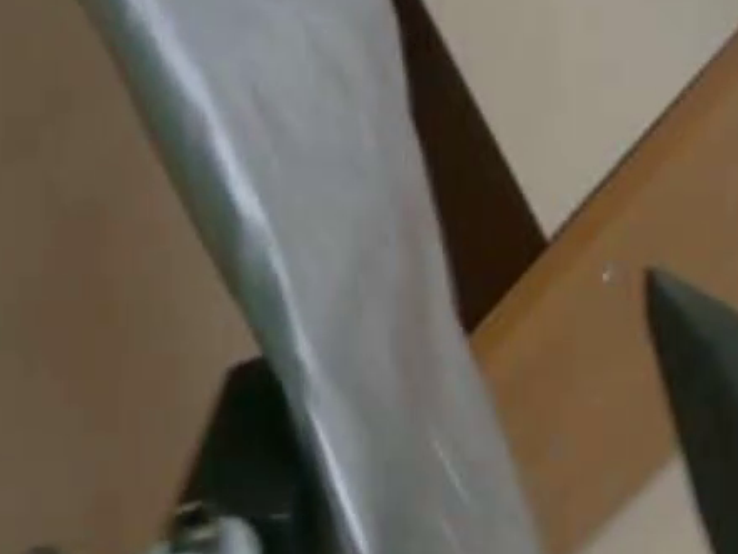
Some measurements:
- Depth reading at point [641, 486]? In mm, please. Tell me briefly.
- Seen from the camera, point [641, 486] lies at a depth of 641 millimeters.
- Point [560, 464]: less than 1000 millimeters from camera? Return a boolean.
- True
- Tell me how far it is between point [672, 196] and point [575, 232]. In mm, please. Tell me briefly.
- The Euclidean distance from point [672, 196] to point [575, 232] measures 47 millimeters.
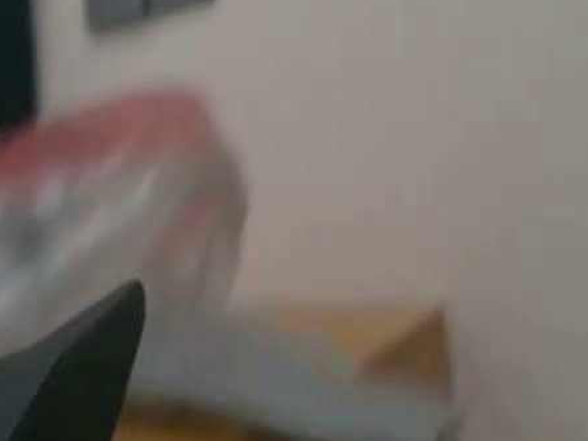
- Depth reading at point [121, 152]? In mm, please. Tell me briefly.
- Seen from the camera, point [121, 152] lies at a depth of 311 millimeters.
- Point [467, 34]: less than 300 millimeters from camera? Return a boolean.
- False
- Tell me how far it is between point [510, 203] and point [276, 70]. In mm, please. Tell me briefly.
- The Euclidean distance from point [510, 203] to point [276, 70] measures 247 millimeters.
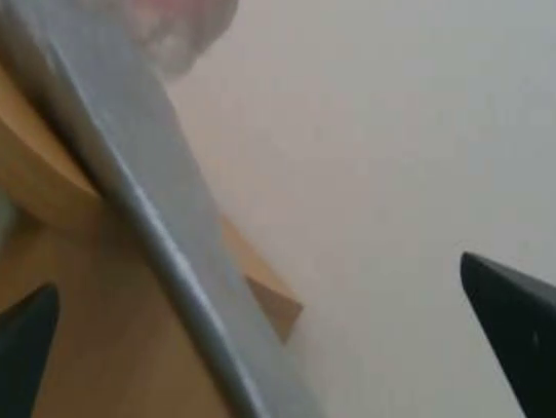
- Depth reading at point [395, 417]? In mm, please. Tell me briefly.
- Seen from the camera, point [395, 417] lies at a depth of 414 millimeters.
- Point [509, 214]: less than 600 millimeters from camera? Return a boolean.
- True
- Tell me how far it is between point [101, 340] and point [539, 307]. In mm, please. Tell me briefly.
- The Euclidean distance from point [101, 340] to point [539, 307] measures 158 millimeters.
